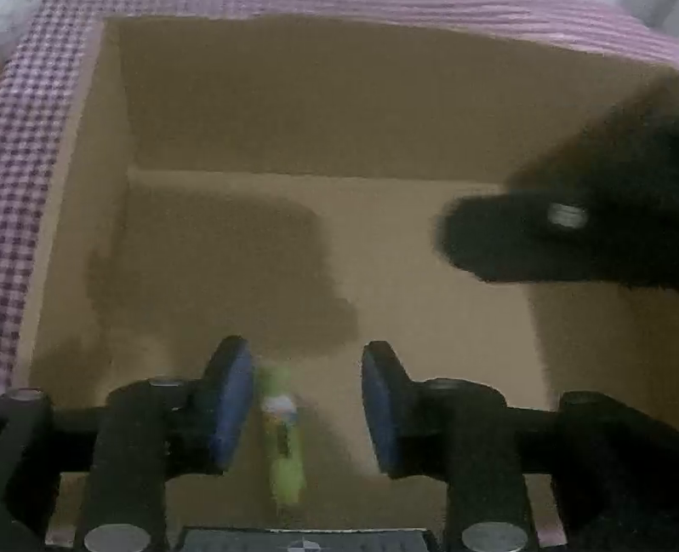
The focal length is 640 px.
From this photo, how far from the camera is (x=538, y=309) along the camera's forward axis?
0.348 m

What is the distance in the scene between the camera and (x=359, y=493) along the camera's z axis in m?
0.281

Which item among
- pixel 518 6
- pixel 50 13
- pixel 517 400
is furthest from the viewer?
pixel 518 6

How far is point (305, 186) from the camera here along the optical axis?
1.190 ft

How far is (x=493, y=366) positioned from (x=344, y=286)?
90 millimetres

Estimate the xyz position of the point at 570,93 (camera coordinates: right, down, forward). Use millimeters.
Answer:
(125, -95, 318)

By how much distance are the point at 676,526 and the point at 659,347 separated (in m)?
0.296

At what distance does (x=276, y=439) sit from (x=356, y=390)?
2.02 inches

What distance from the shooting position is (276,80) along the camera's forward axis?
0.986 ft

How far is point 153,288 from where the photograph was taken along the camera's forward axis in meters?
0.318

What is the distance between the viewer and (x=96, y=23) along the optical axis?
0.252 meters

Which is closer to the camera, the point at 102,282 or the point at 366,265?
the point at 102,282

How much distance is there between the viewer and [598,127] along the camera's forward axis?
1.118 feet

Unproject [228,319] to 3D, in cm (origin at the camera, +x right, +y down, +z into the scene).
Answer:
(-5.5, 2.2, 31.5)

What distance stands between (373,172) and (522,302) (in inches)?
4.47

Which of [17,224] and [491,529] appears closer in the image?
[491,529]

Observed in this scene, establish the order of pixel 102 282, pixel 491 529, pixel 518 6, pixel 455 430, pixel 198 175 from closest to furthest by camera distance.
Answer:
pixel 491 529, pixel 455 430, pixel 102 282, pixel 198 175, pixel 518 6

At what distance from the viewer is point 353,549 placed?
0.065m

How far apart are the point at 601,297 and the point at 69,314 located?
290mm

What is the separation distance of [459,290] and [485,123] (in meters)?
0.092

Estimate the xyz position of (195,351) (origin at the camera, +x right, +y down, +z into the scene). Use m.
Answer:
(-0.070, 0.037, 0.305)

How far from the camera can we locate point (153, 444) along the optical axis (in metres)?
0.085

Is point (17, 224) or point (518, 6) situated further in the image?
point (518, 6)
